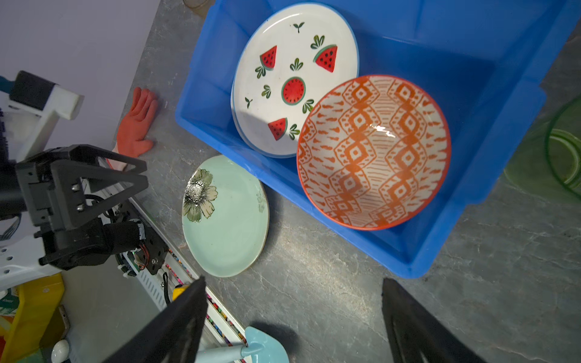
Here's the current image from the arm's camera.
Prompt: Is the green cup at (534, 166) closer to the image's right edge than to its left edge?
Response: yes

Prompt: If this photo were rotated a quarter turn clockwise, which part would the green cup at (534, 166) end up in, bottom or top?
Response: bottom

